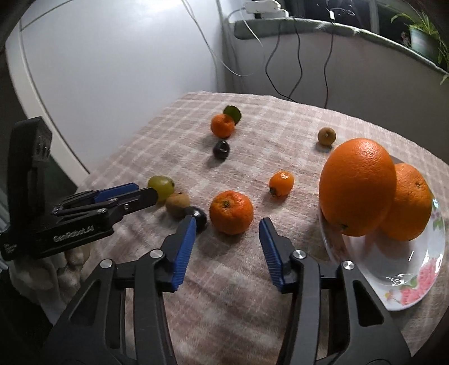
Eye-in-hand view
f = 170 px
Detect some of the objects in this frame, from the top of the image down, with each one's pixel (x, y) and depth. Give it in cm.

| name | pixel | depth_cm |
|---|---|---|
| large orange fruit | [222, 125] | 25.0 |
| small brown fruit | [326, 136] | 20.4 |
| dark round fruit | [221, 150] | 22.4 |
| large orange fruit | [357, 183] | 8.1 |
| small brown fruit | [176, 204] | 17.1 |
| large orange fruit | [231, 212] | 13.9 |
| dark round fruit | [199, 216] | 16.2 |

